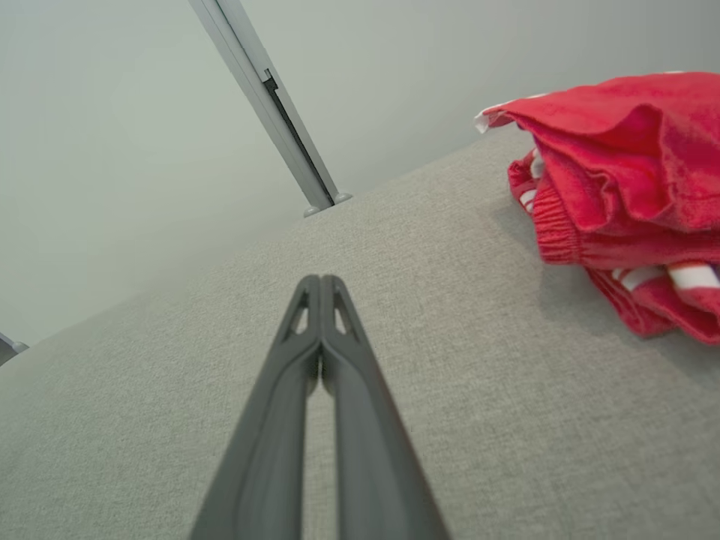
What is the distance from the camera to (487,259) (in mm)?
260

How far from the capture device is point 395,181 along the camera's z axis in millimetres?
435

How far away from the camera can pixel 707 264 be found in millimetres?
151

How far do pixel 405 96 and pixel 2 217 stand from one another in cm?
89.0

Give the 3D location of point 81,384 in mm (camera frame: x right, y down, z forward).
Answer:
(-294, 121, 358)

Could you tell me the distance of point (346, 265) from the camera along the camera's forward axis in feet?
1.05

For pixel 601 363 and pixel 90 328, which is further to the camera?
pixel 90 328

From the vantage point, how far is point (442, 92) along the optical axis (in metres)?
0.64

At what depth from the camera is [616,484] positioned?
0.15 metres

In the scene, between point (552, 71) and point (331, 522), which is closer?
point (331, 522)

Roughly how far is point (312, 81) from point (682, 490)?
65.0 centimetres

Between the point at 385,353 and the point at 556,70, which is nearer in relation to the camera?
the point at 385,353

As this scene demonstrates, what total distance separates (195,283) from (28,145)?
1.804ft

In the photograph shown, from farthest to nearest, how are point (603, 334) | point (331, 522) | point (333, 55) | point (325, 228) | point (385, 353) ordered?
point (333, 55), point (325, 228), point (385, 353), point (603, 334), point (331, 522)

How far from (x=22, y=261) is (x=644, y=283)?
3.690 ft

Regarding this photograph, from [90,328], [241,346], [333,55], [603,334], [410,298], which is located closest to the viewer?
[603,334]

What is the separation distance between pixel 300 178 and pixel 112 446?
1.824 ft

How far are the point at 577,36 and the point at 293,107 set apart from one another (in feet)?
1.55

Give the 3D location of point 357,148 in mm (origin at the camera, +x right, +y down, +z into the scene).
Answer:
(-6, -229, 684)

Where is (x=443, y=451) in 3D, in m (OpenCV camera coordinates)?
(0.040, 0.087, 0.180)

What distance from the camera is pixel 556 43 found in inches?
23.57

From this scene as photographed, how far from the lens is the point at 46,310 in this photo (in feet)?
2.91

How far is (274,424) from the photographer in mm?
62
